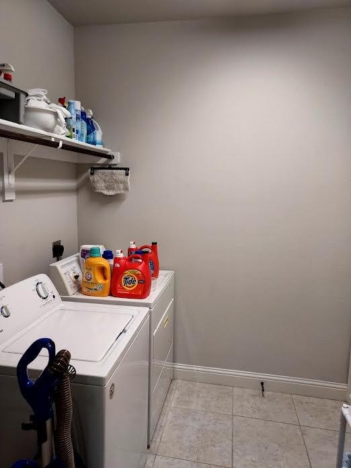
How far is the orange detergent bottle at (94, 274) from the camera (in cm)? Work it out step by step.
Edges: (97, 246), (94, 296)
Real size ≈ 28.0 cm
Size in pixels = √((97 − 94)² + (296 − 246)²) = 50 px
Focal length ≈ 350 px
Depth = focal length × real size ÷ size in pixels = 350 × 28.0 ÷ 50 = 196.0 cm
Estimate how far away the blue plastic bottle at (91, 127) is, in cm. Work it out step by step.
Edges: (90, 109), (91, 144)
Real size ≈ 22.9 cm
Size in pixels = √((91 − 90)² + (144 − 109)²) = 35 px
Depth = focal length × real size ÷ size in pixels = 350 × 22.9 ÷ 35 = 229.0 cm
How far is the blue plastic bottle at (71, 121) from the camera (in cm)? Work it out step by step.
Edges: (71, 100), (71, 138)
Real size ≈ 21.3 cm
Size in pixels = 138 − 100 = 38 px
Depth = focal length × real size ÷ size in pixels = 350 × 21.3 ÷ 38 = 196.2 cm
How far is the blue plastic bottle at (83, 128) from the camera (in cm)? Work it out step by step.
Edges: (83, 110), (83, 142)
Real size ≈ 19.8 cm
Size in pixels = 142 − 110 = 32 px
Depth = focal length × real size ÷ size in pixels = 350 × 19.8 ÷ 32 = 216.6 cm
